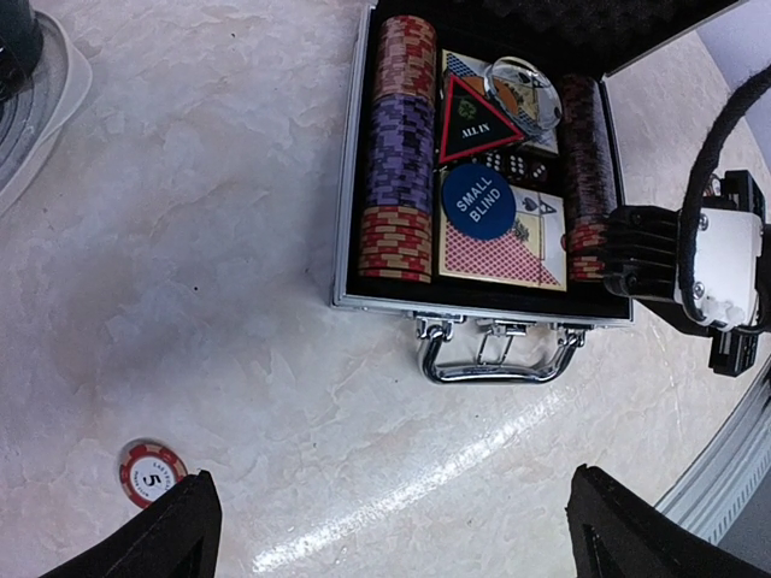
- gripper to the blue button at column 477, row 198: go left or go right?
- right
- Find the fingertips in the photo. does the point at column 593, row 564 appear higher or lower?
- lower
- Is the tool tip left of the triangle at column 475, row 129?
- yes
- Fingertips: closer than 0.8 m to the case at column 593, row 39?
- yes
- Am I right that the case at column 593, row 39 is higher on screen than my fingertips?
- yes
